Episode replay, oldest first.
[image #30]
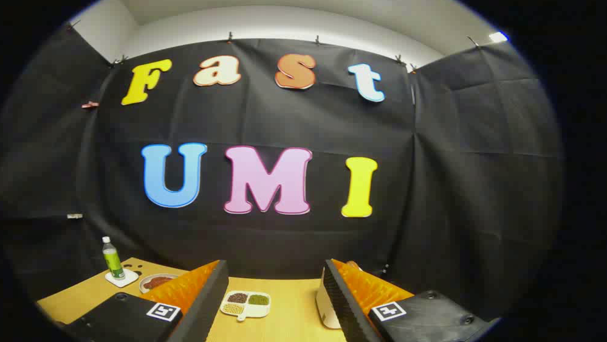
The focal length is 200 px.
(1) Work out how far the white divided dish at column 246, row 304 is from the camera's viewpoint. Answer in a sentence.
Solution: Relative to the camera, the white divided dish at column 246, row 304 sits at a depth of 48.0 cm.
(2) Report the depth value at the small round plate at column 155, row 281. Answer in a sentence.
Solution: From the lens, the small round plate at column 155, row 281 is about 47.3 cm away.
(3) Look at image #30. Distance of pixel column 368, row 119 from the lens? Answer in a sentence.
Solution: The depth of pixel column 368, row 119 is 90.2 cm.
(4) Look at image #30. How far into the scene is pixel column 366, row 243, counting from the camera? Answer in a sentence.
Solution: Seen from the camera, pixel column 366, row 243 lies at a depth of 85.9 cm.
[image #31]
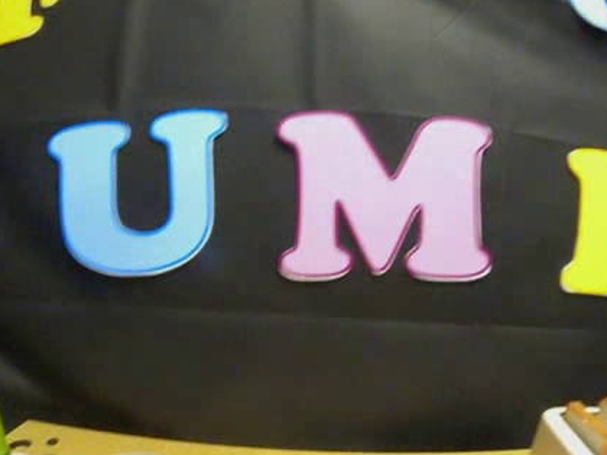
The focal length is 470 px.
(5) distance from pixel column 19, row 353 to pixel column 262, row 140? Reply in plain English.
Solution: Straight-line distance, pixel column 19, row 353 to pixel column 262, row 140: 67.5 cm.
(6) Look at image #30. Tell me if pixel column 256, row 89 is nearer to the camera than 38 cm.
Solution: no
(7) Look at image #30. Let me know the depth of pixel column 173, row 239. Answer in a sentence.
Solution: Relative to the camera, pixel column 173, row 239 sits at a depth of 70.8 cm.
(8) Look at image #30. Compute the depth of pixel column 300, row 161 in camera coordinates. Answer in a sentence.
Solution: Along the camera's viewing axis, pixel column 300, row 161 is 83.0 cm out.
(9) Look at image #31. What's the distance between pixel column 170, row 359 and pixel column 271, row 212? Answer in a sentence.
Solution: Taking depth into account, pixel column 170, row 359 and pixel column 271, row 212 are 35.2 cm apart.
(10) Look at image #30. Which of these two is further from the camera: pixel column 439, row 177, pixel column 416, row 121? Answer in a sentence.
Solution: Of pixel column 439, row 177 and pixel column 416, row 121, the one farther from the camera is pixel column 416, row 121.
